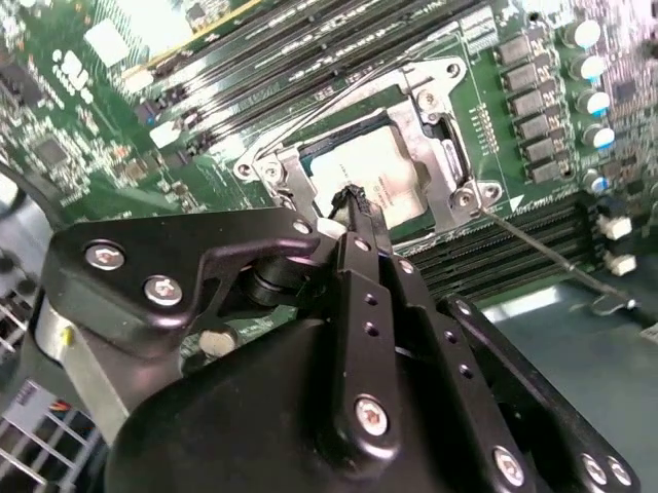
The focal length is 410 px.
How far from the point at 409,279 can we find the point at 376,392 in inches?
2.26

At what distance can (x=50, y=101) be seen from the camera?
168 millimetres

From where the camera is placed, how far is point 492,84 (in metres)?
0.159

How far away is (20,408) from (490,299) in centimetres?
25.0

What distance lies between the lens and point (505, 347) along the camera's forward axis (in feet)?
0.371

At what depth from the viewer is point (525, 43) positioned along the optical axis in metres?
0.145

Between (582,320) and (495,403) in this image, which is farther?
(582,320)

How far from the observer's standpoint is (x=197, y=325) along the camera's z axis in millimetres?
96

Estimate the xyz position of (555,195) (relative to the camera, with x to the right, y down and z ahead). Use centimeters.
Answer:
(10.2, -2.1, 18.2)

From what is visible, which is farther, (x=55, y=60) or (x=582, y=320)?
(x=582, y=320)

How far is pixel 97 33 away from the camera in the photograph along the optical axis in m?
0.155

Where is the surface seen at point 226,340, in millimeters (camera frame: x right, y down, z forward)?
(-56, 54, 226)

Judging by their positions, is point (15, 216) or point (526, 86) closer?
point (526, 86)

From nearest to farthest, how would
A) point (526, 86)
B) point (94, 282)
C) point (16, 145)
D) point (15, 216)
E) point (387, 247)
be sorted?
point (94, 282), point (387, 247), point (526, 86), point (16, 145), point (15, 216)

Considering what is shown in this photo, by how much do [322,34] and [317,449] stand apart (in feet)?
0.457

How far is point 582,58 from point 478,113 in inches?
1.56

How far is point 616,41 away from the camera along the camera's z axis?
0.491 ft

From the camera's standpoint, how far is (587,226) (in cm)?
17.8

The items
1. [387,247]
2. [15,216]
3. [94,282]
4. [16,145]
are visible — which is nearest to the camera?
[94,282]

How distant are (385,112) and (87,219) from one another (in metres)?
0.149

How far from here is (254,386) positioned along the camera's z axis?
6.9 centimetres

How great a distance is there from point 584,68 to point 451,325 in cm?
11.4

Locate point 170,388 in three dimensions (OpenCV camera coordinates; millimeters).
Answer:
(-25, 23, 64)
